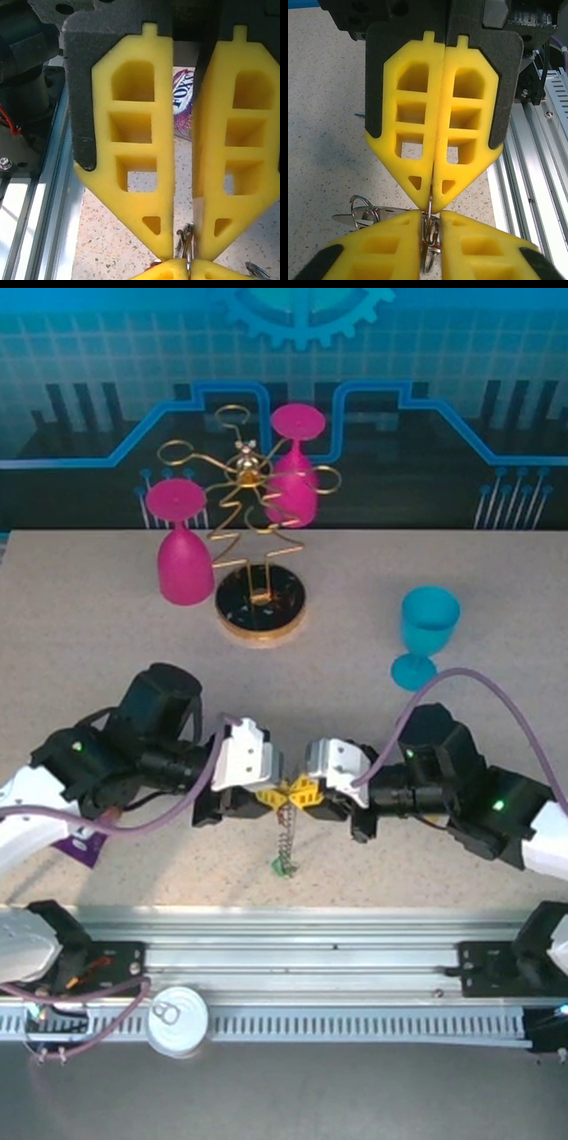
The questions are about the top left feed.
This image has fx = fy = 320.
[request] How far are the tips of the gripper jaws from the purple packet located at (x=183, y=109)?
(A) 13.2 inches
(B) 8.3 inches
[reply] A
